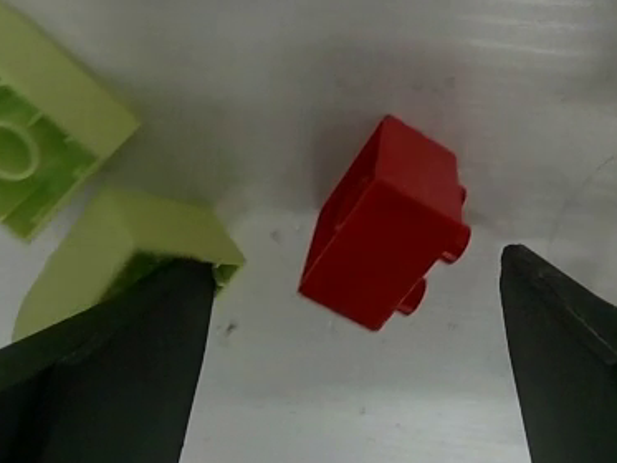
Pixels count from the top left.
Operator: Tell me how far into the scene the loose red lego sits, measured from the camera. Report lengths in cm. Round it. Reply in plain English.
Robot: Looks like 12 centimeters.
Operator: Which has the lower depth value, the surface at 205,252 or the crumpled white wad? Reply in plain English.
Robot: I can't find the crumpled white wad in this picture.
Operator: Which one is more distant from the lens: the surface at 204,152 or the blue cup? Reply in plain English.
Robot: I don't see a blue cup.
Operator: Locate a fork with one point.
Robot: This photo doesn't show any fork.
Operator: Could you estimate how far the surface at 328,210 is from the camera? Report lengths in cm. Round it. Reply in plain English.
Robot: About 15 centimeters.
